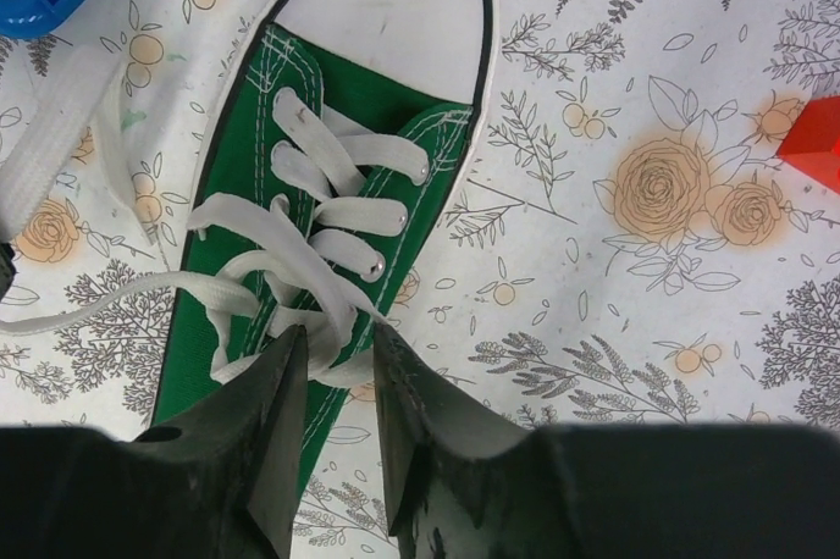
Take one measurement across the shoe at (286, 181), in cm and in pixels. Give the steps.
True size ≈ 8.3 cm
Endpoints: (204, 145), (423, 243)
Size in the image = √((423 - 204)² + (243 - 145)²) = 240 px
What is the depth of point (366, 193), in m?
0.156
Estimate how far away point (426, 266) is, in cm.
22.0
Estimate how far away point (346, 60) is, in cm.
16.4
